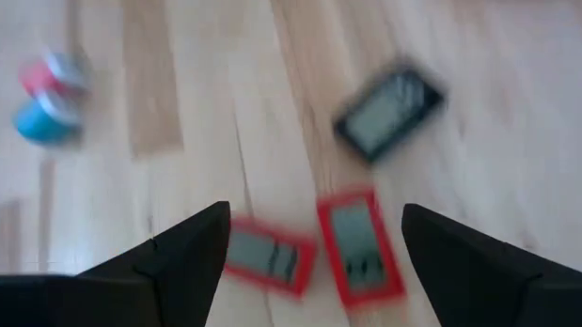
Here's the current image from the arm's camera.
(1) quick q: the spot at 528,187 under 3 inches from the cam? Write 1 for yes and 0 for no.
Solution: 0
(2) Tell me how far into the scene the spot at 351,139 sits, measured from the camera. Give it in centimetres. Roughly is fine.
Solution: Approximately 18 centimetres.
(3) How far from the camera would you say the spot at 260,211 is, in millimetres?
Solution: Close to 199 millimetres.
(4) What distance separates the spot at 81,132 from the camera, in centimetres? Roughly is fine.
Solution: The depth is 25 centimetres.
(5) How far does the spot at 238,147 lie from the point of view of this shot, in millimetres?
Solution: Estimated at 214 millimetres.
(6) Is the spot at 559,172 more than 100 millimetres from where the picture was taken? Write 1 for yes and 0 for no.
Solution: 1
